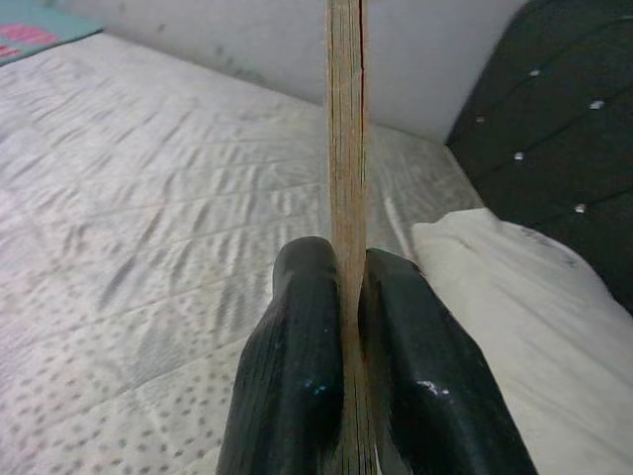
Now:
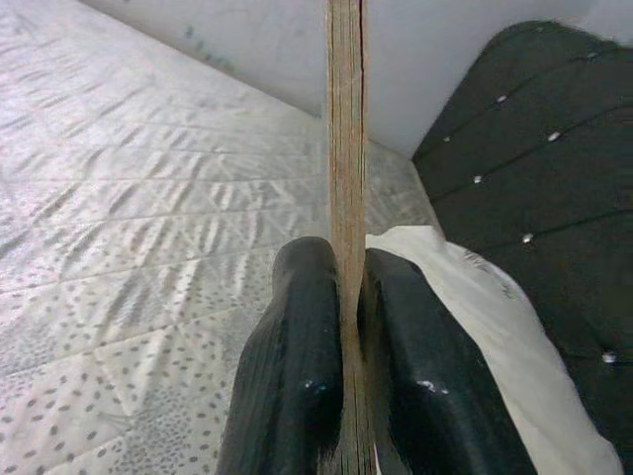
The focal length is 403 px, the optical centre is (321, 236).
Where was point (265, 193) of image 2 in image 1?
[319, 195]
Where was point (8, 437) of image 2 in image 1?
[169, 429]
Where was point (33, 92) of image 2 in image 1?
[104, 130]
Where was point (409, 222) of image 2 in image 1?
[456, 206]
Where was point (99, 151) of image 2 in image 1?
[171, 176]
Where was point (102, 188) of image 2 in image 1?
[182, 209]
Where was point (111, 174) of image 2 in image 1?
[186, 195]
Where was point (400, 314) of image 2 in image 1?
on the gripper
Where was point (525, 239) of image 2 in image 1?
[578, 210]
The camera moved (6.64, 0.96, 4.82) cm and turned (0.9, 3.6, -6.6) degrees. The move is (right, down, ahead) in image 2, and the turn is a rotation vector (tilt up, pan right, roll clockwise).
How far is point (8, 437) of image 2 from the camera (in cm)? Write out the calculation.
Match in image 1: (169, 429)
Lens distortion: small
Corrected for the turn = (169, 429) rotated by (-0.9, -3.6, 6.6) degrees = (116, 421)
Parallax in x = 116 - 8 = 108 px
Pixels from centre = 116 - 321 = -205 px
Depth = (focal length * move right - pixels from centre * move ahead) / parallax = (403 * 6.64 - (-205) * 4.82) / 108 = (2675.92 - (-988.1)) / 108 = 3664.02 / 108 = 33.9 cm
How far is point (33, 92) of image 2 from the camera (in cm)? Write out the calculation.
Match in image 1: (104, 130)
Lens distortion: small
Corrected for the turn = (104, 130) rotated by (-0.9, -3.6, 6.6) degrees = (85, 107)
Parallax in x = 85 - 33 = 52 px
Pixels from centre = 85 - 321 = -236 px
Depth = (focal length * move right - pixels from centre * move ahead) / parallax = (403 * 6.64 - (-236) * 4.82) / 52 = (2675.92 - (-1137.52)) / 52 = 3813.44 / 52 = 73.3 cm
